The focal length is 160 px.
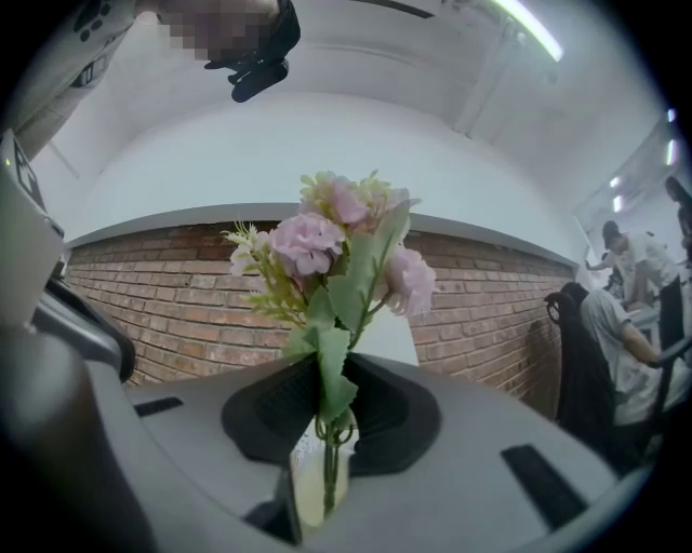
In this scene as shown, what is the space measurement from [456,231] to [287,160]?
0.751 meters

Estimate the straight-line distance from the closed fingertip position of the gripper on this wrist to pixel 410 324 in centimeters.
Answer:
48.0

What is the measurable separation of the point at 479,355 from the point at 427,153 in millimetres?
1019

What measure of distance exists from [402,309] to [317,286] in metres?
0.055

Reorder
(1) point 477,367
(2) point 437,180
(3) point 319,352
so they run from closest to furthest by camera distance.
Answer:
1. (3) point 319,352
2. (1) point 477,367
3. (2) point 437,180

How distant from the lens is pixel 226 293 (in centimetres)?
47.4

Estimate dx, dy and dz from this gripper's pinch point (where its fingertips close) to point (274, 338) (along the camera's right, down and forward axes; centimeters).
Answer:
(-19.0, 13.4, 34.1)

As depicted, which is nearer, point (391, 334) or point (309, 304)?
point (309, 304)

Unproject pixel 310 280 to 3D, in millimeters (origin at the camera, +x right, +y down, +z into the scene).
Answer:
(-18, 3, 97)

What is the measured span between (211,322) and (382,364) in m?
0.571

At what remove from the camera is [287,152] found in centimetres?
57.3

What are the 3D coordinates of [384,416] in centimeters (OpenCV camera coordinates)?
(2.0, 6.6, 6.1)

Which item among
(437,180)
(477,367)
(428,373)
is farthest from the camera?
(437,180)

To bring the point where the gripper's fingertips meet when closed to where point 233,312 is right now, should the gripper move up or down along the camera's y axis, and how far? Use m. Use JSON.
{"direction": "down", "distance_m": 0.064}

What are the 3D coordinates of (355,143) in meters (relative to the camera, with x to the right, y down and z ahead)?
(0.070, -0.637, 0.654)

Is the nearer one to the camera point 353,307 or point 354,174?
point 353,307

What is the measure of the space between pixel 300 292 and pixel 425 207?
0.602 metres

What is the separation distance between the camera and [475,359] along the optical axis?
0.479 m

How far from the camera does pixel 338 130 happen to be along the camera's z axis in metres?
0.698

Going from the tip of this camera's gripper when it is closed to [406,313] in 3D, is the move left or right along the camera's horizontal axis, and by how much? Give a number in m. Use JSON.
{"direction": "right", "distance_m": 0.048}

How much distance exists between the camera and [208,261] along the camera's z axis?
0.503m

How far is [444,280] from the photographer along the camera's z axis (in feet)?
1.910

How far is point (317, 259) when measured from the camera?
0.092 meters

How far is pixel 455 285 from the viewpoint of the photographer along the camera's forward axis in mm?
579

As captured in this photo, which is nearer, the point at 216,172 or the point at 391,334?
the point at 391,334

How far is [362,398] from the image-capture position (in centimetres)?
8.0
